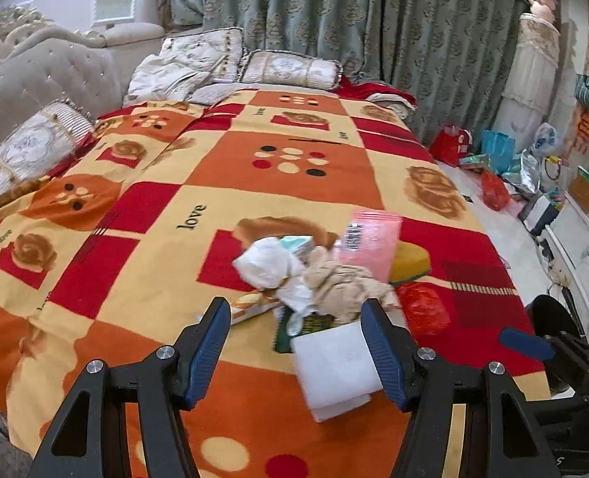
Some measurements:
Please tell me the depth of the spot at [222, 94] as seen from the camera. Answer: 1.27 m
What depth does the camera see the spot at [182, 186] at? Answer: 0.40 m
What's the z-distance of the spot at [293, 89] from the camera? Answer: 1.33 m
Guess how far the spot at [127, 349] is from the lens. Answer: 0.20 m
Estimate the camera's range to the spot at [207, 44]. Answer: 1.41 m
